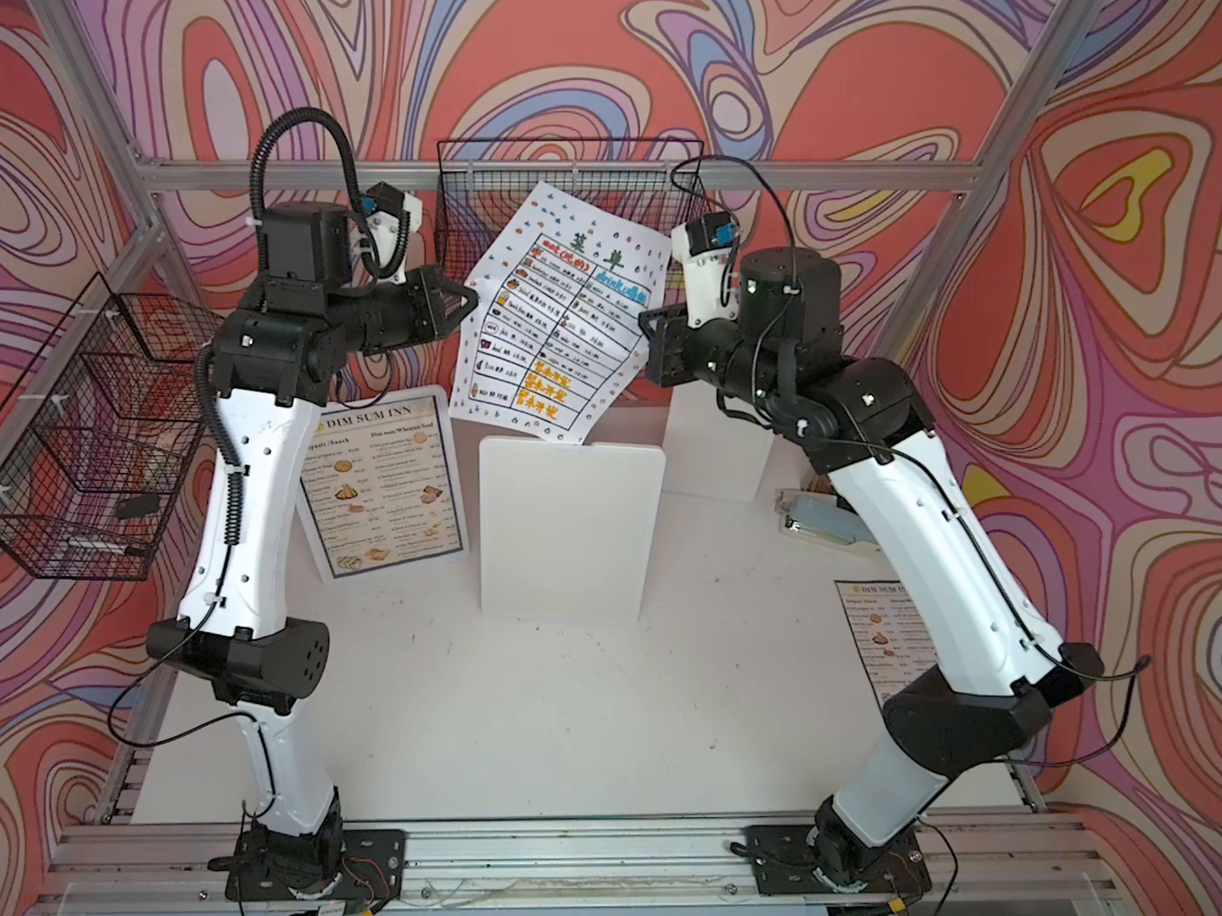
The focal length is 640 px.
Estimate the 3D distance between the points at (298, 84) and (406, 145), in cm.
15.2
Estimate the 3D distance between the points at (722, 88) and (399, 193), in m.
0.522
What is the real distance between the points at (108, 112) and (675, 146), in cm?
75.5
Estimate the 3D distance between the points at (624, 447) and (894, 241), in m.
0.609
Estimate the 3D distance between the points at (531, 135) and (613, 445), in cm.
46.1
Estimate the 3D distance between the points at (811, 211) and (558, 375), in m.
0.555
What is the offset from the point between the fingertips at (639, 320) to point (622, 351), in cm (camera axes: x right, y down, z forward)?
-1.8, 3.2, 0.3
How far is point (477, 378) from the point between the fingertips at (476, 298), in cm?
8.7
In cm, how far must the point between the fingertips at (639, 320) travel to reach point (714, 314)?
10.4
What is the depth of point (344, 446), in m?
0.855
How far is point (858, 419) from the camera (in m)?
0.441
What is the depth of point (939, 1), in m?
0.778
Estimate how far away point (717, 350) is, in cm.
54.6
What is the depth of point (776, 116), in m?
0.880
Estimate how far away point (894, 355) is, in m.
1.152
